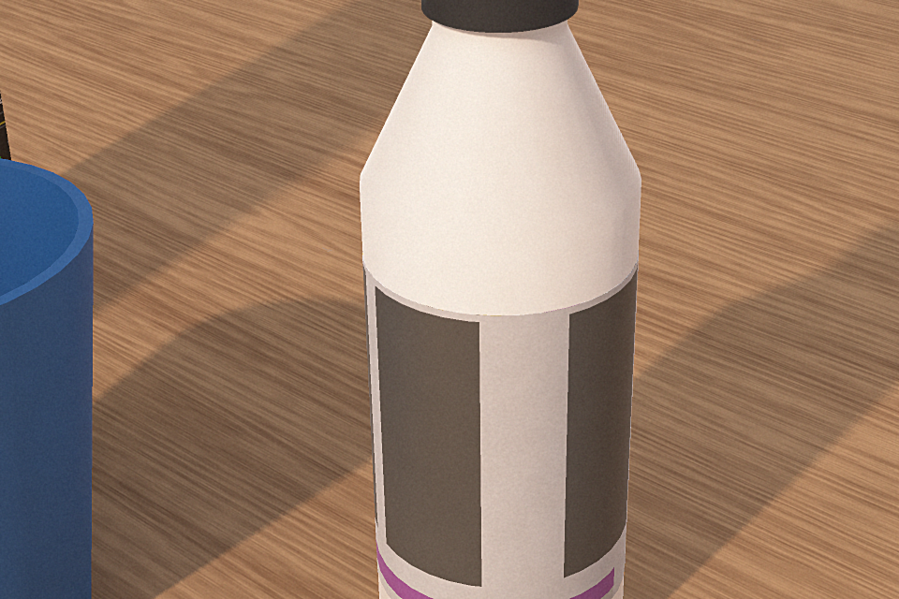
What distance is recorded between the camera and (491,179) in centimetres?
30.5

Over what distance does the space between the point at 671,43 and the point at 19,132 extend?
278 mm

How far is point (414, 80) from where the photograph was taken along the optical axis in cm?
31.5

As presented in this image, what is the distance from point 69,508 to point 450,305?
0.103m

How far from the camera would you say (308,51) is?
711 mm

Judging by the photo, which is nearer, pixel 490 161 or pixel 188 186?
pixel 490 161

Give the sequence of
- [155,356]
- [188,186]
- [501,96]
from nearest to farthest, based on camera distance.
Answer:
[501,96]
[155,356]
[188,186]

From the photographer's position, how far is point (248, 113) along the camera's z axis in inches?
25.63

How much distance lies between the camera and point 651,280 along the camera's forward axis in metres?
0.525

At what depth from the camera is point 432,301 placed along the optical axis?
0.316 meters

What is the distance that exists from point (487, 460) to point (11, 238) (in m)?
0.126

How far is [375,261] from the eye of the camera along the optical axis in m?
0.325

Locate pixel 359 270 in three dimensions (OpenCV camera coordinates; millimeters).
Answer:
(-30, -10, 534)

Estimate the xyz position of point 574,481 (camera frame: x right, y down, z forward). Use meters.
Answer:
(0.026, 0.038, 0.337)

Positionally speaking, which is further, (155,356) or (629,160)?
(155,356)

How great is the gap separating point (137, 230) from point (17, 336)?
0.246m

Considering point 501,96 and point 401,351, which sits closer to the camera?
point 501,96

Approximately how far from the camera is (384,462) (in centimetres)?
34.8

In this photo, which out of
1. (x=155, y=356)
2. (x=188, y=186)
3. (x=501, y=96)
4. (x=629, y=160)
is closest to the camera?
(x=501, y=96)

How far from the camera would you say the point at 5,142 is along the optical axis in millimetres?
476

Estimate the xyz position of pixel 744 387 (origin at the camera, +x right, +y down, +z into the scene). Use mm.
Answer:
(85, 25, 468)

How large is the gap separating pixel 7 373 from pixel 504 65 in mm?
114

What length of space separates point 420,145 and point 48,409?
0.096 metres
